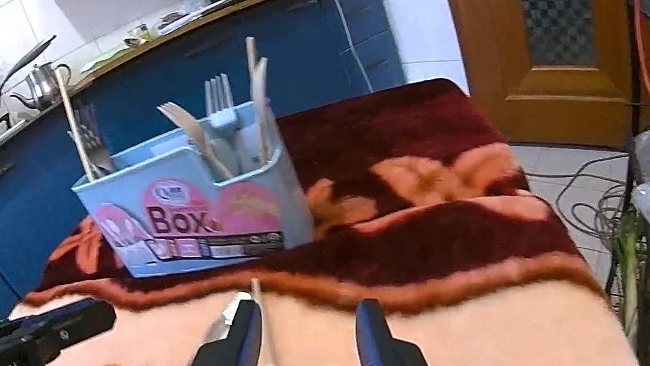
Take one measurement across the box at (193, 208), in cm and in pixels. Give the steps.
True size ≈ 12.6 cm
Endpoints: (171, 131), (211, 268)
Size in pixels = √((211 − 171)² + (268 − 131)²) = 143 px
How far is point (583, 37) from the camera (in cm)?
94.1
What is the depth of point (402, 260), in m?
0.24
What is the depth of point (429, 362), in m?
0.18
